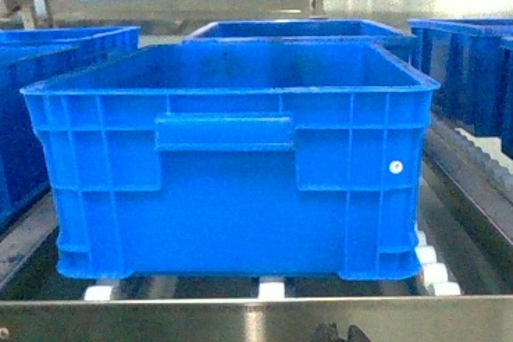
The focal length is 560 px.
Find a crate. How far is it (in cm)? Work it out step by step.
Pixel: (230, 155)
Endpoints: (43, 149), (421, 151)
Size in the image = √((421 − 43)² + (151 − 149)²) = 378 px
True size ≈ 29.1 cm
Distance = focal length × true size / size in the image = 560 × 29.1 / 378 = 43.1 cm
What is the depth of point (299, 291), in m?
0.479
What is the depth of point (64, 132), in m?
0.419
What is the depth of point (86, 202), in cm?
44.2
